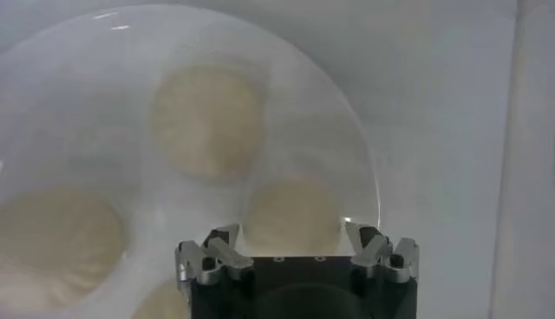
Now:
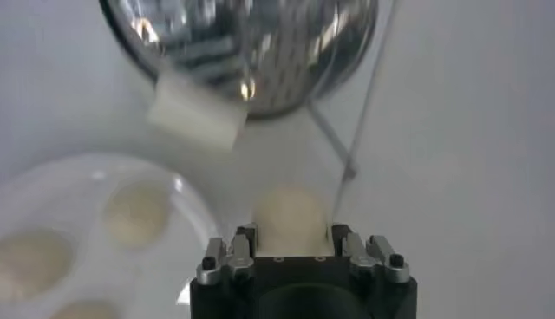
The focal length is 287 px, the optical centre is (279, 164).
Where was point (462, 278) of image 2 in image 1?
out of view
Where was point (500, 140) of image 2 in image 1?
out of view
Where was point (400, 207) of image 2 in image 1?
out of view
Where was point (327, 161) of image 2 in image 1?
out of view
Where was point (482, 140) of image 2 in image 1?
out of view
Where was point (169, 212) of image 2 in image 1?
[262, 105]
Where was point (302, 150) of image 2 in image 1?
out of view
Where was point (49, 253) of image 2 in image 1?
[93, 218]
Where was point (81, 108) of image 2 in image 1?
out of view
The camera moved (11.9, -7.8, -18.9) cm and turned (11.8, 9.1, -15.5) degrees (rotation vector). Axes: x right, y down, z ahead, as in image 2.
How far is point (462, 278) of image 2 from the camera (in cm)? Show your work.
In image 1: out of view, so can't triangulate
Depth by eye ≈ 62.6 cm
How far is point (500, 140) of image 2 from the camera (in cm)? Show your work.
In image 1: out of view, so can't triangulate
Depth by eye ≈ 70.0 cm
